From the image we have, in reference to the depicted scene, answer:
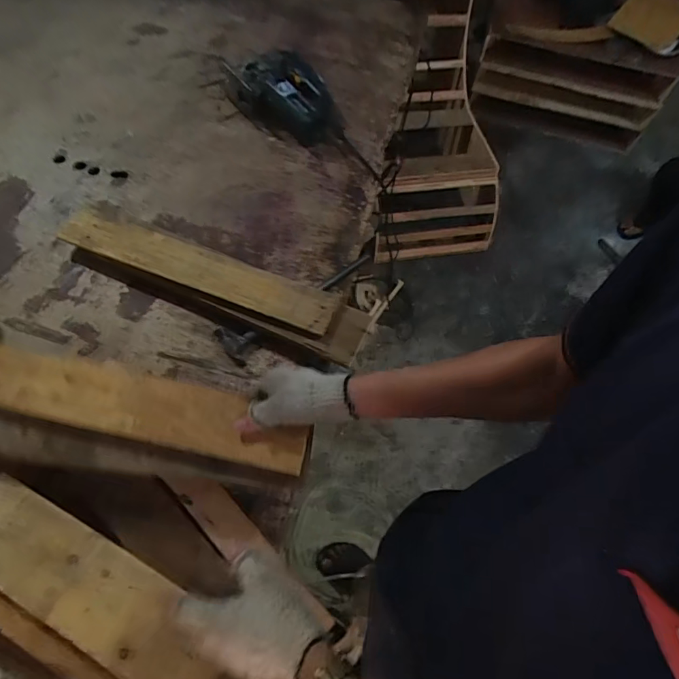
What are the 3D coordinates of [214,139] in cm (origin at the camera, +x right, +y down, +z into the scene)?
(-25.7, -41.2, 91.5)

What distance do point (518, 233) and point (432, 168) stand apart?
0.48 metres

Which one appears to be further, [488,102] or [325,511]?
[488,102]

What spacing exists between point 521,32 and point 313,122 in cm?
109.8

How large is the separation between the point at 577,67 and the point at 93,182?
159.7cm

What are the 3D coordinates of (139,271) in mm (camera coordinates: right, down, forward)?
(-327, -110, 726)

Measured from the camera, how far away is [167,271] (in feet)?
2.35

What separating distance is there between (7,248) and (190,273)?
33.3cm

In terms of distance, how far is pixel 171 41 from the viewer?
1.09m

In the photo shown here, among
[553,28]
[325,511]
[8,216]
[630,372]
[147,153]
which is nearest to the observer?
[630,372]

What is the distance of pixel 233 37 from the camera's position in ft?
3.47

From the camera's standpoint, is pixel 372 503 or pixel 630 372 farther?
pixel 372 503

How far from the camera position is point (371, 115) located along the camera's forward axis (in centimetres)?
94.1

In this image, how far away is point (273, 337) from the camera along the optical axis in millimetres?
695

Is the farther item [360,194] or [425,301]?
[425,301]

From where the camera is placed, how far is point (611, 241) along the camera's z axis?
165.9 cm

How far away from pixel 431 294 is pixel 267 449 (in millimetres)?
1152

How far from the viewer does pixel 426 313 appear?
5.013 ft

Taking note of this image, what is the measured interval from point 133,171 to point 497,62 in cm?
143.7

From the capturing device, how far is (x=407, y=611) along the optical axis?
44.5 cm

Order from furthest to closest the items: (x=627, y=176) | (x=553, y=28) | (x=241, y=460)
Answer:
1. (x=627, y=176)
2. (x=553, y=28)
3. (x=241, y=460)

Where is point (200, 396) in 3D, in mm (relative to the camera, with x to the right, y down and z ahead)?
(-168, 69, 539)

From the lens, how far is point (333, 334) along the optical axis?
67.9cm
